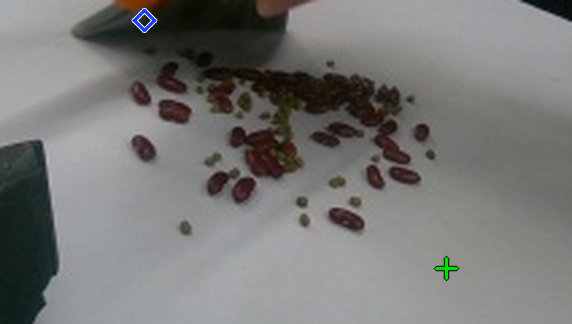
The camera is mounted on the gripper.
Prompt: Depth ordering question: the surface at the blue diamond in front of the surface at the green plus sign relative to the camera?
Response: No.

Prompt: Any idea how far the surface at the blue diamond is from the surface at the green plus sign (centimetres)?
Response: 21.2

